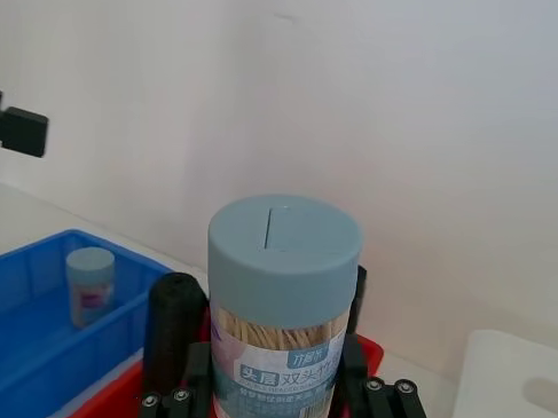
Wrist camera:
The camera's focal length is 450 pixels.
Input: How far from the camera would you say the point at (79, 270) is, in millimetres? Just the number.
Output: 454
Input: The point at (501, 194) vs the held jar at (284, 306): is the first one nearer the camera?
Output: No
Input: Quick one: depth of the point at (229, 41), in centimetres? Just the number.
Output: 51.3
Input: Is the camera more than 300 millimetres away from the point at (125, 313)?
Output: Yes
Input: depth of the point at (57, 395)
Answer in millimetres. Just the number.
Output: 380
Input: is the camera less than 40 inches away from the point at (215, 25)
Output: Yes
